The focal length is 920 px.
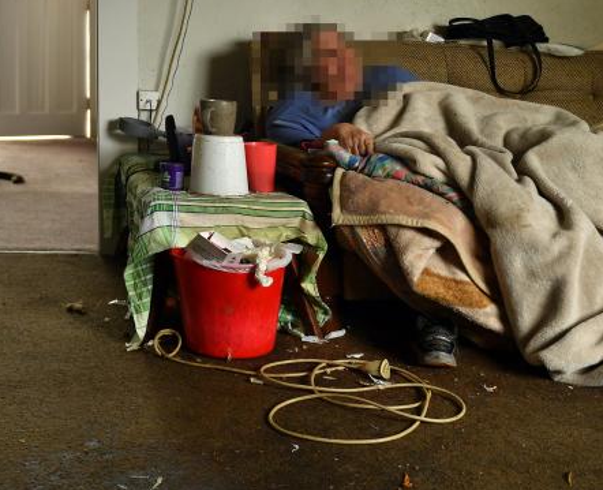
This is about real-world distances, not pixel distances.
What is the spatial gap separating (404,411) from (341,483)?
38 centimetres

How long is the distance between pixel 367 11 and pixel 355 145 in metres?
1.10

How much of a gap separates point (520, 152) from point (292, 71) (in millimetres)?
806

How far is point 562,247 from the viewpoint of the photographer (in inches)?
81.4

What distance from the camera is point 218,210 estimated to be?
2235 mm

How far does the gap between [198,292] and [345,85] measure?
1.00 metres

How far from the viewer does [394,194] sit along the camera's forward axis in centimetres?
221

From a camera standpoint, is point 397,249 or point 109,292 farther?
point 109,292

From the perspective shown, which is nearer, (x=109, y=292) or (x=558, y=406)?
(x=558, y=406)

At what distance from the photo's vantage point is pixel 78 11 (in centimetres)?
695

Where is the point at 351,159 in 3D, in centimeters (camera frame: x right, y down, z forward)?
(13, -22, 236)

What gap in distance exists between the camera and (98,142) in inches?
128

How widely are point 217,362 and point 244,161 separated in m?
0.55

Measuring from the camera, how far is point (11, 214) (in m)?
4.05

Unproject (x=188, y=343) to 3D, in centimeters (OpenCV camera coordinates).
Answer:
(-27, 24, 221)

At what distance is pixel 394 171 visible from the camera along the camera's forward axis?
2326 millimetres

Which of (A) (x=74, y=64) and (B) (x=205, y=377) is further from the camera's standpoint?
(A) (x=74, y=64)

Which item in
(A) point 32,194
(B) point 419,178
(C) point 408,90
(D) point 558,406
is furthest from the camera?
(A) point 32,194

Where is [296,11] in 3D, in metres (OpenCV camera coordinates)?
(-0.02, -0.84, 3.30)

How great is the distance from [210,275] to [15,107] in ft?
17.2

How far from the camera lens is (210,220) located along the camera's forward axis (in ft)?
7.29

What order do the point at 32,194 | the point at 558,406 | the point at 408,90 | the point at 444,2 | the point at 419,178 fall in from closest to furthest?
1. the point at 558,406
2. the point at 419,178
3. the point at 408,90
4. the point at 444,2
5. the point at 32,194

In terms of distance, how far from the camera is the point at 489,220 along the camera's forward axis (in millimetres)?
2151
